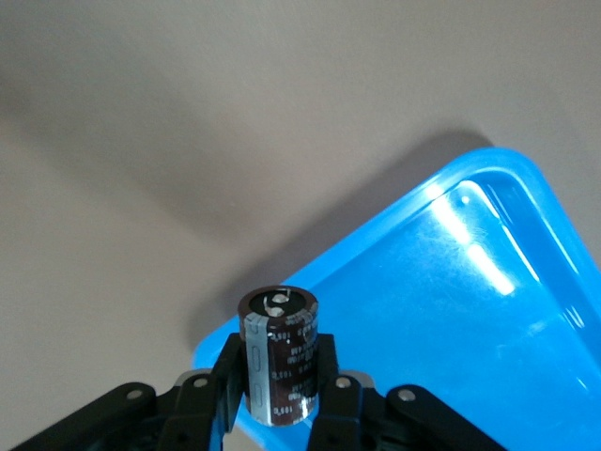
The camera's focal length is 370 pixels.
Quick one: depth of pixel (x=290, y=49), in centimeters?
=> About 21.6 centimeters.
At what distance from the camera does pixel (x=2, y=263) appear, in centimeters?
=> I'd estimate 26.4 centimeters.
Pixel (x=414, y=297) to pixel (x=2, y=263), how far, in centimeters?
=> About 30.1 centimeters apart.
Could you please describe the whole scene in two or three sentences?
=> A black gripper holds a dark brown cylindrical capacitor with a pale stripe and printed markings upright between its jaws. Behind it, a shiny blue plastic tray rests on a plain greyish-beige surface. The tray casts a soft shadow, and light reflects off its glossy interior.
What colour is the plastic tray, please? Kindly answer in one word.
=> Blue
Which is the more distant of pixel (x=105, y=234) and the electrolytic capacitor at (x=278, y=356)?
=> Pixel (x=105, y=234) sits farther back.
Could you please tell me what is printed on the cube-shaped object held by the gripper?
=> The held object is a cylinder, not a cube; it has pale printed markings.
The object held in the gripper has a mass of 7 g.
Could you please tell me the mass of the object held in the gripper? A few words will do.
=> 7 g
